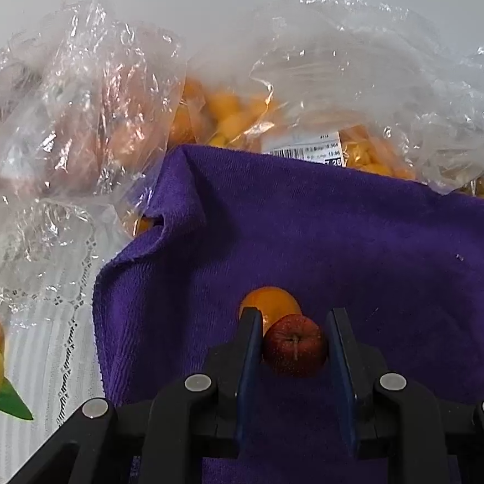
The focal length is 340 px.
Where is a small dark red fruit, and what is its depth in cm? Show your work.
Position in the image: (293, 345)
Edges: (272, 324), (318, 370)
Apparent span = √((318 - 272)² + (370 - 324)²) = 65 px
Real span ≈ 2.2 cm
Distance = focal length · real span / apparent span = 340 · 2.2 / 65 = 11.5 cm
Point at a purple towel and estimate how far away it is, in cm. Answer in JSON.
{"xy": [423, 267], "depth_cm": 23.0}
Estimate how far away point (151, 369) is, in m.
0.128
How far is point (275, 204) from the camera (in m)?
0.220
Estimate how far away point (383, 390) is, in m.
0.074
